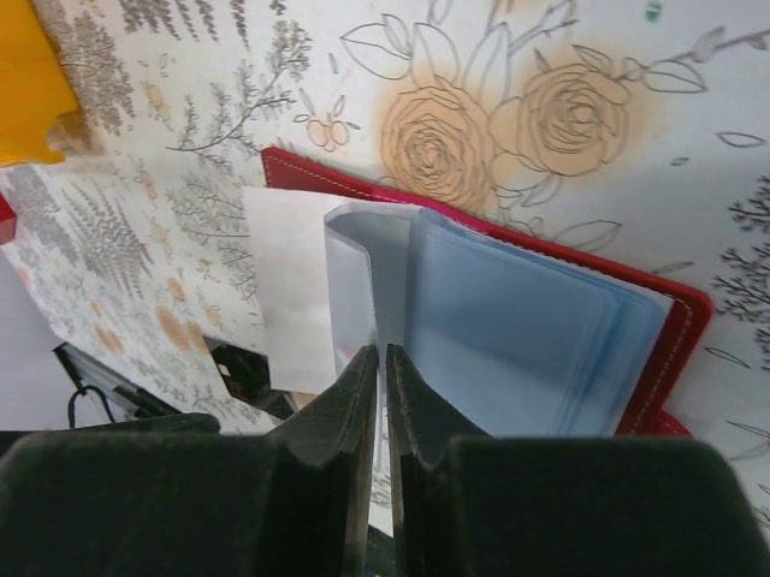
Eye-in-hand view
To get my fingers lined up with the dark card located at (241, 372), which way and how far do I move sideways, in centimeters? Best guess: 9.5 cm to the left.
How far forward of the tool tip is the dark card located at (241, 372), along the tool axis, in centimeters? 8.1 cm or so.
